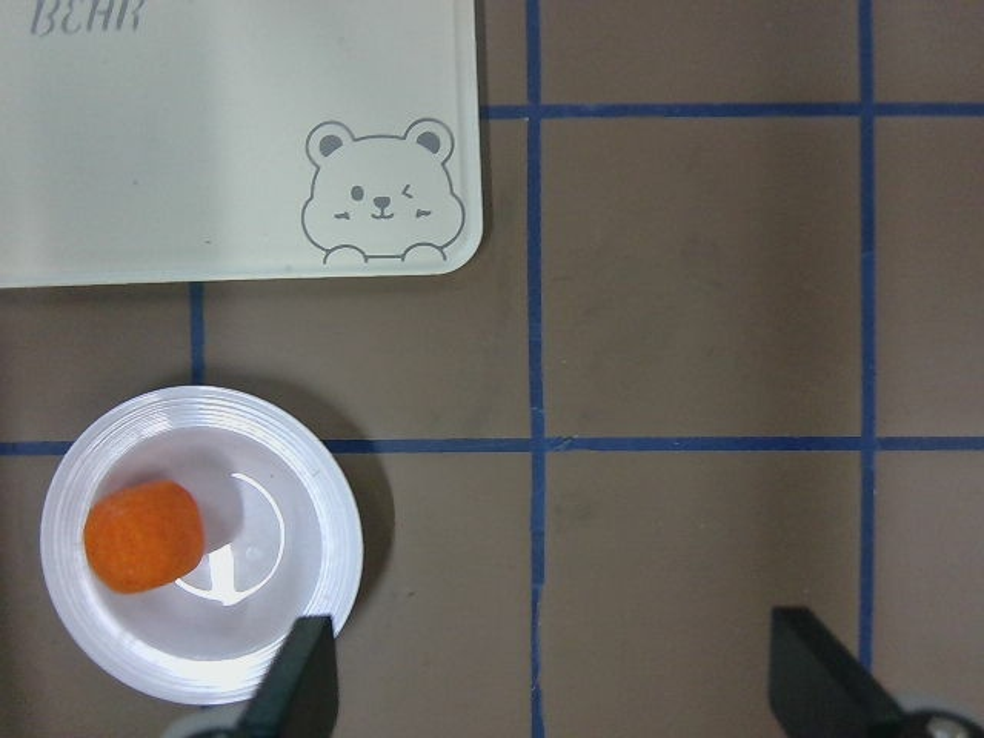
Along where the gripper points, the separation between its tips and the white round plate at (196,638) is 33.1 cm.
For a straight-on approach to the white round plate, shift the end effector 22.6 cm to the left and 17.2 cm down.
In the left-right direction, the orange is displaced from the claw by 23.7 cm to the left.
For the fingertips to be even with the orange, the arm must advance 28.9 cm.
